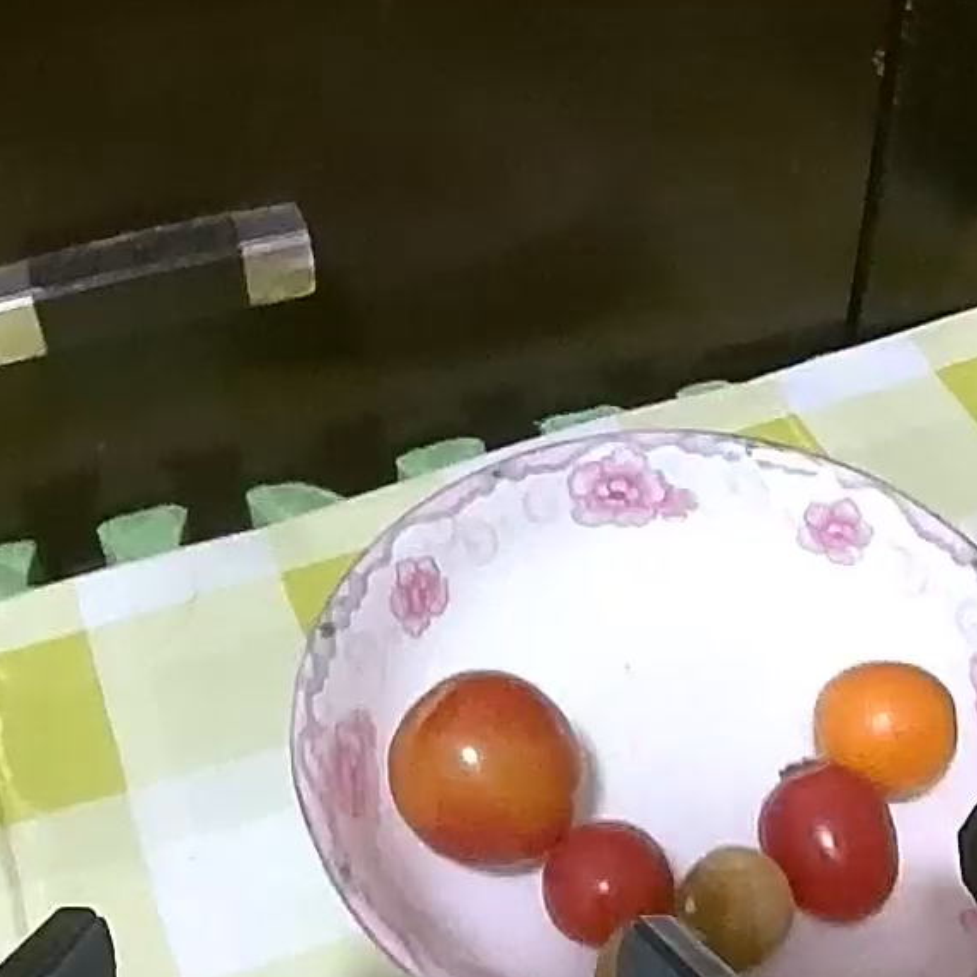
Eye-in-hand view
What's farther from the viewpoint: the plate near 677,581 or the red tomato near 828,837?
The plate

Not the length, the width: how wide is the big reddish tomato near 485,768? I need it in centimetres. Roughly is fine.
4 centimetres

Estimate the distance from the camera to the big reddish tomato near 485,768. I need it in centimetres. Roughly is fine.
26 centimetres

